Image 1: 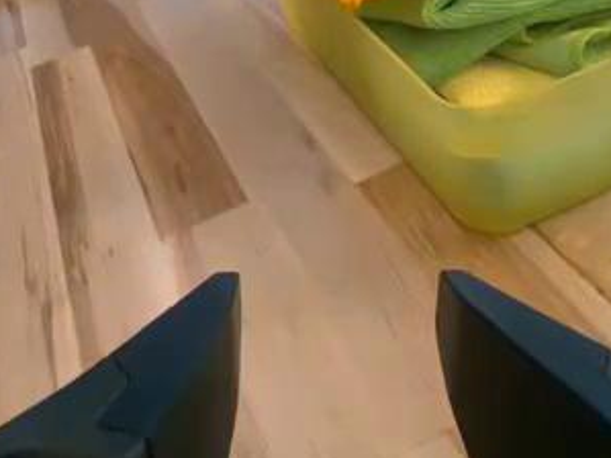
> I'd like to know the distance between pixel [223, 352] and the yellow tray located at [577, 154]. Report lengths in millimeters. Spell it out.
One hundred eighty-three millimetres.
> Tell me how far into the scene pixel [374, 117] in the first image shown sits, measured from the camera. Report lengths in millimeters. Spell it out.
Three hundred six millimetres.
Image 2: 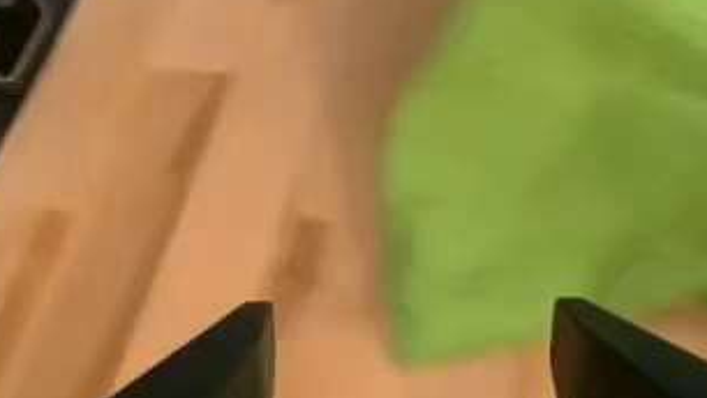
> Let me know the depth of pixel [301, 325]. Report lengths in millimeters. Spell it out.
Two hundred thirty-six millimetres.
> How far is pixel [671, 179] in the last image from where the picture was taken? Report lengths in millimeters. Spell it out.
Two hundred eight millimetres.
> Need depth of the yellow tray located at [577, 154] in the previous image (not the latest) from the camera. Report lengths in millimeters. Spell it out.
Two hundred thirty-two millimetres.
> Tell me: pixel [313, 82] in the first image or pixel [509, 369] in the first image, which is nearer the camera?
Pixel [509, 369] in the first image.
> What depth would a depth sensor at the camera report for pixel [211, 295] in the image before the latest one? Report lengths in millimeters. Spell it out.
Ninety-five millimetres.
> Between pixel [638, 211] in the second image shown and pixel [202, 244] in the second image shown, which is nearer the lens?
Pixel [638, 211] in the second image shown.
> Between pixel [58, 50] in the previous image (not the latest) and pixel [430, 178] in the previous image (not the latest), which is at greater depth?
Pixel [58, 50] in the previous image (not the latest).
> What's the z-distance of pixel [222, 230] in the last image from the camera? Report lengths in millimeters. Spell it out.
Two hundred sixty millimetres.
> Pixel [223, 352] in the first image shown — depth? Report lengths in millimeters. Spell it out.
Eighty-eight millimetres.
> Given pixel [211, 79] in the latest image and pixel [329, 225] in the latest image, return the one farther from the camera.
Pixel [211, 79] in the latest image.
